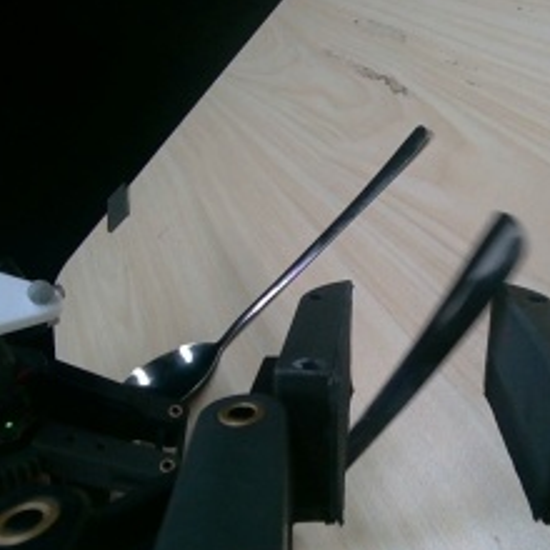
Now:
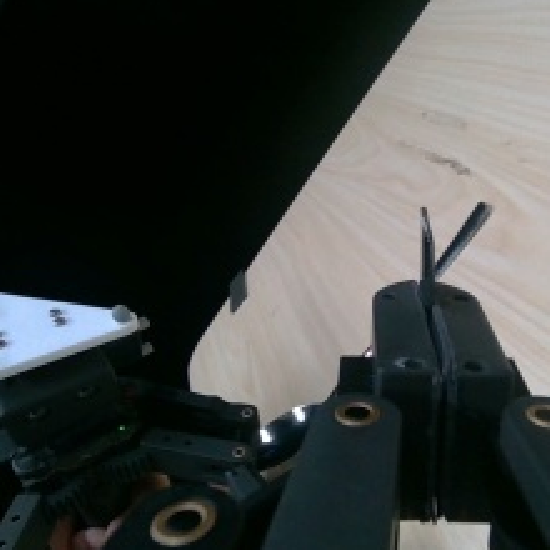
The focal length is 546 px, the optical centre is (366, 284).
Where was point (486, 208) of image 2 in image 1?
[425, 134]
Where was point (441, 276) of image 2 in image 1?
[366, 206]
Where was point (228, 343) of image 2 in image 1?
[102, 266]
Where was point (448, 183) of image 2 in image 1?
[381, 102]
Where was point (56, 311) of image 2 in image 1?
moved
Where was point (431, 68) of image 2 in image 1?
out of view
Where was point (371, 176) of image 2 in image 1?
[287, 87]
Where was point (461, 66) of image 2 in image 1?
out of view
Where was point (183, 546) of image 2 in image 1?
on the gripper
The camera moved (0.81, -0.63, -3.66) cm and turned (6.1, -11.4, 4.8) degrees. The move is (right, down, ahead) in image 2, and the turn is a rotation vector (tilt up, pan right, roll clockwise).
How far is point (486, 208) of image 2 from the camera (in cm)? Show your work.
In image 1: (425, 134)
Lens distortion: small
With the camera's turn undone = (425, 134) rotated by (-6.1, 11.4, -4.8) degrees = (525, 181)
Disparity in x = 525 - 486 = 39 px
Pixels from centre = 525 - 366 = 159 px
Depth = (focal length * move right - pixels from centre * move ahead) / disparity = (546 * 0.81 - 159 * (-3.66)) / 39 = (442.26 - (-581.94)) / 39 = 1024.2 / 39 = 26.3 cm
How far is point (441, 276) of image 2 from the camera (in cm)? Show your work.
In image 1: (366, 206)
Lens distortion: small
With the camera's turn undone = (366, 206) rotated by (-6.1, 11.4, -4.8) degrees = (471, 260)
Disparity in x = 471 - 441 = 30 px
Pixels from centre = 471 - 366 = 105 px
Depth = (focal length * move right - pixels from centre * move ahead) / disparity = (546 * 0.81 - 105 * (-3.66)) / 30 = (442.26 - (-384.3)) / 30 = 826.56 / 30 = 27.6 cm
